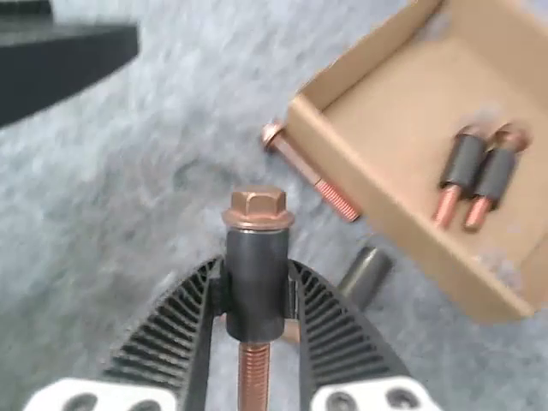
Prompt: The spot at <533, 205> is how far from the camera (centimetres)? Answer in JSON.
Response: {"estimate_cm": 23.9}

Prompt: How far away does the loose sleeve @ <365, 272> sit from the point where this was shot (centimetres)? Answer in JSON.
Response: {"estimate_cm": 20.7}

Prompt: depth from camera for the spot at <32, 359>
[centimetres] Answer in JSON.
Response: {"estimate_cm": 18.6}

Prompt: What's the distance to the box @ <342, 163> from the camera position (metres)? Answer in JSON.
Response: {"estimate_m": 0.200}

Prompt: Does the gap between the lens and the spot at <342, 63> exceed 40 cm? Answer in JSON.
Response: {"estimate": false}

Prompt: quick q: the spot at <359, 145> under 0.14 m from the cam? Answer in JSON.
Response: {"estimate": false}

